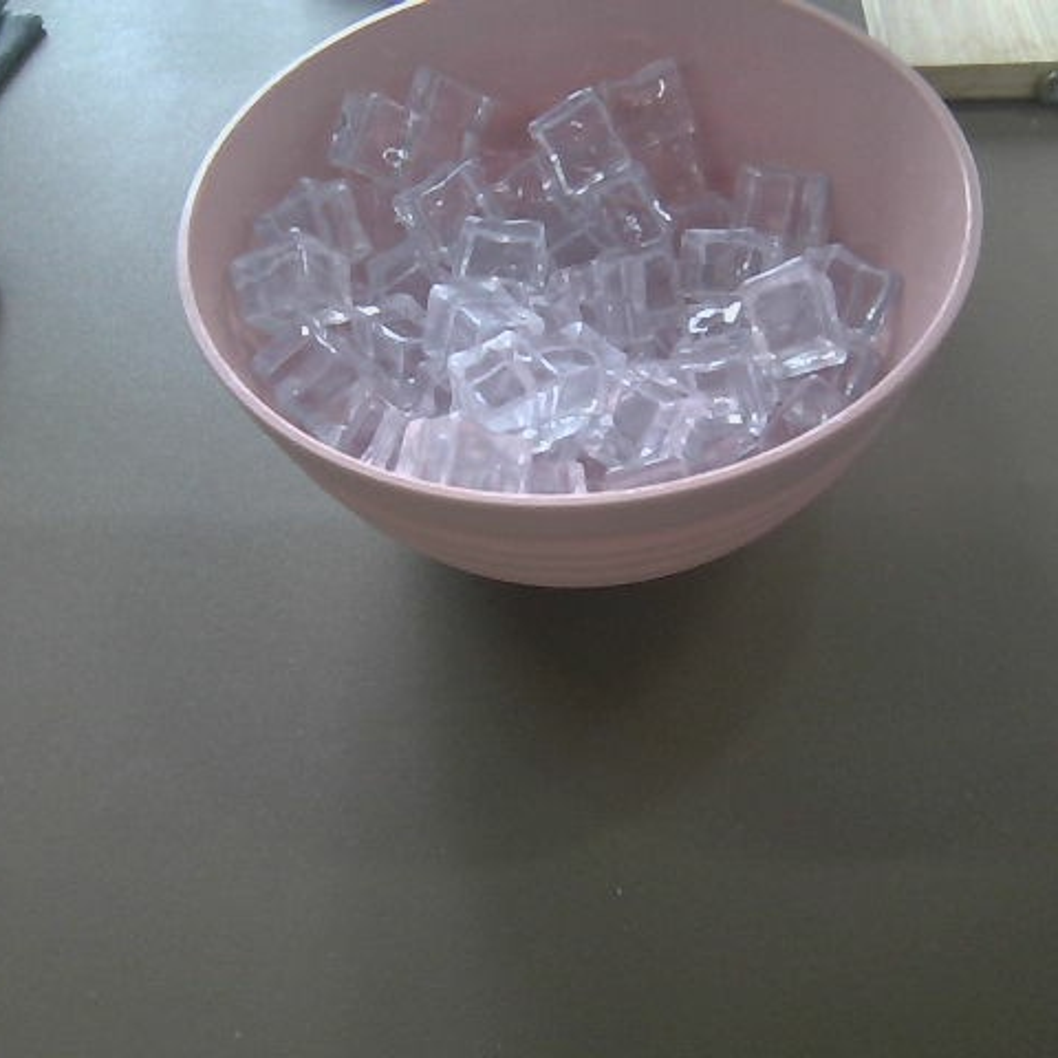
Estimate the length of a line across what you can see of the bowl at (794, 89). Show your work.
Real size ~ 17.7 cm
Edge pixels: (181, 293), (966, 293)
Size in the image = 966 - 181 = 785 px
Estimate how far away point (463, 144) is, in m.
0.312
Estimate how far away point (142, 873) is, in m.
0.279
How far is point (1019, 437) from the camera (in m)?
0.332
